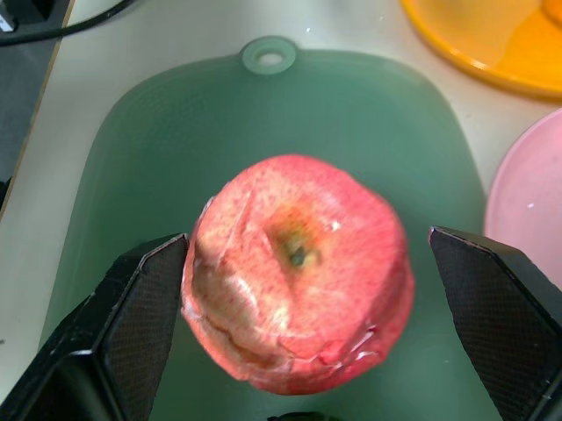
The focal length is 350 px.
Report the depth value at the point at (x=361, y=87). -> 0.210 metres
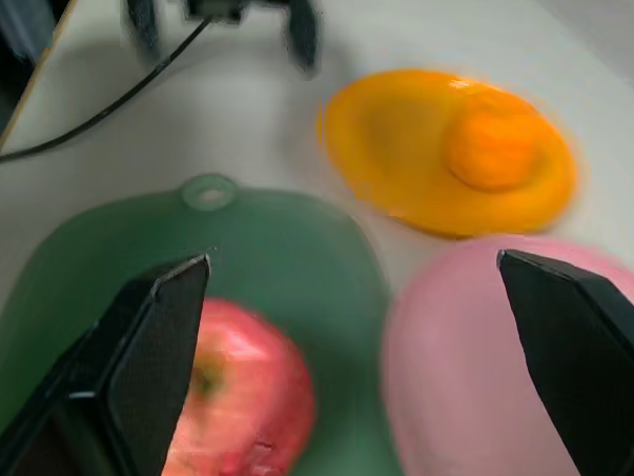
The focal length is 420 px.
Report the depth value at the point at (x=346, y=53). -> 0.416 metres
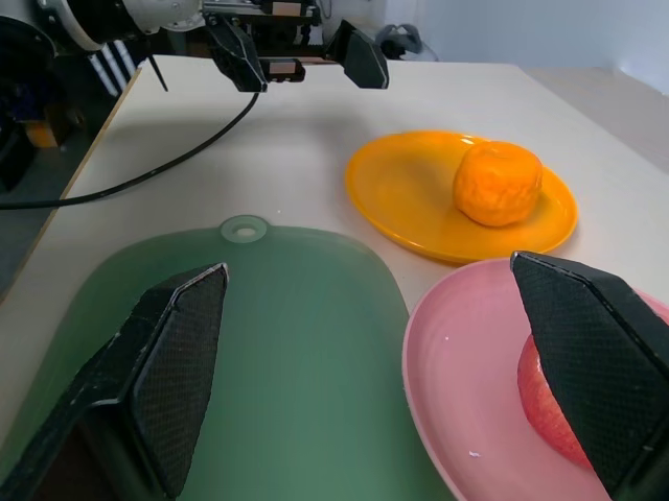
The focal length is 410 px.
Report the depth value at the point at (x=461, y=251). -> 0.313 metres
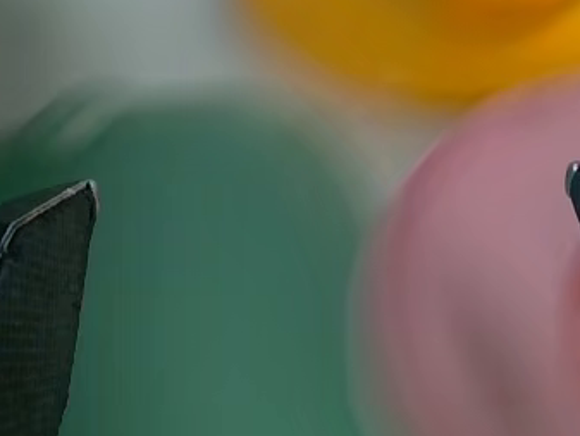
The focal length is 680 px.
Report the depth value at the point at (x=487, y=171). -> 0.254 metres
